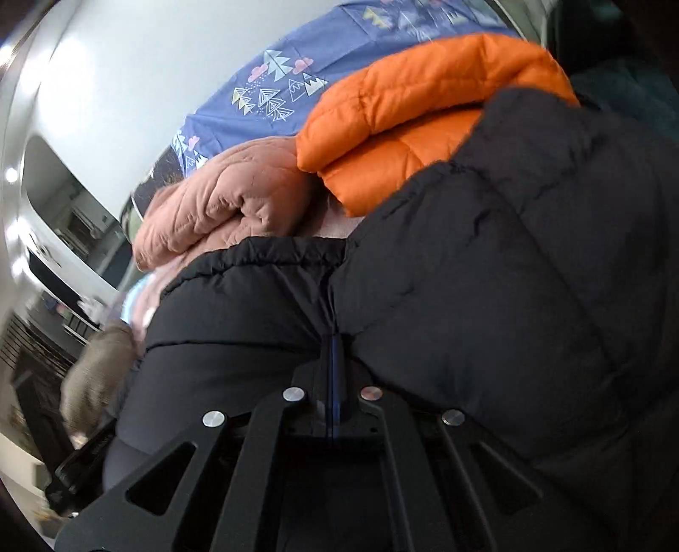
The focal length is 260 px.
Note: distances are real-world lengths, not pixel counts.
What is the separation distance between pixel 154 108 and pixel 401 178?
144.4 centimetres

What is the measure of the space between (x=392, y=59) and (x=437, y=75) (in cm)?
2.8

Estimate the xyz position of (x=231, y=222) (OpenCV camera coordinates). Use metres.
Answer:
(-0.089, -0.047, 0.204)

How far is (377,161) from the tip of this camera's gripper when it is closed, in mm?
111

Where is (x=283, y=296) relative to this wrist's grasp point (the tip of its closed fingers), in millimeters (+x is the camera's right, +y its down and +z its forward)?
(-29, -27, 1)

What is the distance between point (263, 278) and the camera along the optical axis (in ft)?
0.446

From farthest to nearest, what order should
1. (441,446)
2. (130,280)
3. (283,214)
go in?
(130,280), (283,214), (441,446)

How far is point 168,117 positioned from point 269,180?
1.279 metres

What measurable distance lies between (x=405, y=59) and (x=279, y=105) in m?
0.847

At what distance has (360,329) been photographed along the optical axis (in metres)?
0.111

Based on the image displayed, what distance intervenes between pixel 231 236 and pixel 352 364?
0.524ft

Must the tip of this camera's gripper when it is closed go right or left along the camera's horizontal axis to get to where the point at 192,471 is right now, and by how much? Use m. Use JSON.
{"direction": "left", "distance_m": 0.035}

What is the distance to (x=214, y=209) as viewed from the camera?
19.2 centimetres

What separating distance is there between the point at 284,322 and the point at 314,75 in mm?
911

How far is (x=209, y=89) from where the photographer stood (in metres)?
0.819

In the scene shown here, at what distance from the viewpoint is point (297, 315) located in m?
0.125

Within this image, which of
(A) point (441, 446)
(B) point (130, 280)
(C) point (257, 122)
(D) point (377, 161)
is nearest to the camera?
(A) point (441, 446)

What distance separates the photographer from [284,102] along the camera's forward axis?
751mm

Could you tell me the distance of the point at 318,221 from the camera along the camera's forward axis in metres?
0.219

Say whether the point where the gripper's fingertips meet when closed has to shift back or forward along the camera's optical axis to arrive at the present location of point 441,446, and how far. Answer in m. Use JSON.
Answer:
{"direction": "back", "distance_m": 0.070}

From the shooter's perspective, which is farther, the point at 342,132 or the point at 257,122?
the point at 257,122

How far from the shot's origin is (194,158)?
90.5cm

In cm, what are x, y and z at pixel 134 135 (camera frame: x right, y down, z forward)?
(-112.3, -78.9, 94.8)

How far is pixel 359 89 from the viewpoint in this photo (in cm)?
13.0

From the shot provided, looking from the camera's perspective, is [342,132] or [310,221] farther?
[310,221]

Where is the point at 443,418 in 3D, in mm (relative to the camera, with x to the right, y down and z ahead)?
(31, 41, 64)
